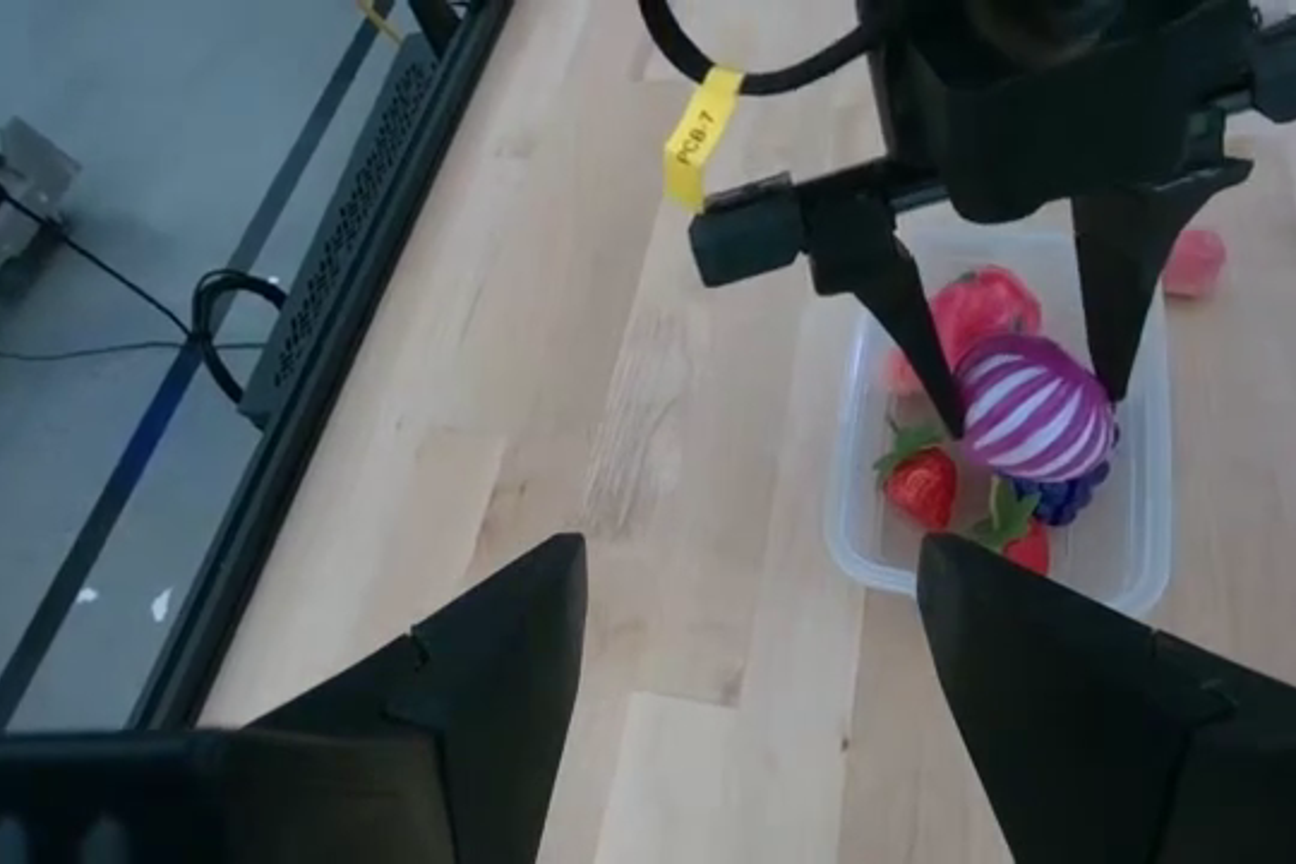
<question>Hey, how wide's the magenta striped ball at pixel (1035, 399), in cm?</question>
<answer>4.4</answer>
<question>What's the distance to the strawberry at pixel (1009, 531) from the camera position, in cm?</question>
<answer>31.1</answer>
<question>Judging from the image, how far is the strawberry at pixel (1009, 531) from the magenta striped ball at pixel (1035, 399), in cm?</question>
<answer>8.7</answer>
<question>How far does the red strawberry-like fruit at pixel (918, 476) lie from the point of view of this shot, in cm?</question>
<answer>32.7</answer>
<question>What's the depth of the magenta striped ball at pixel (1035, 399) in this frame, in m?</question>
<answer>0.242</answer>
